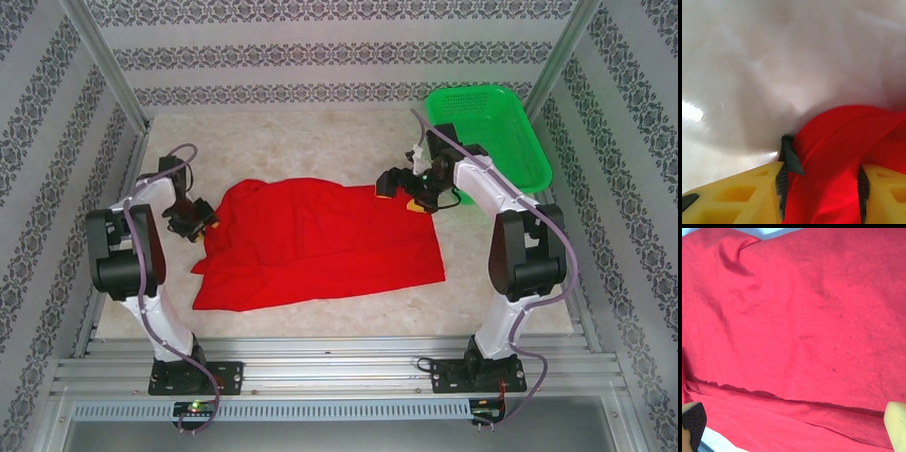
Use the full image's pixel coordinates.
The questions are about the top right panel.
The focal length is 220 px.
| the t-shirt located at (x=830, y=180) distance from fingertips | 0.011 m |
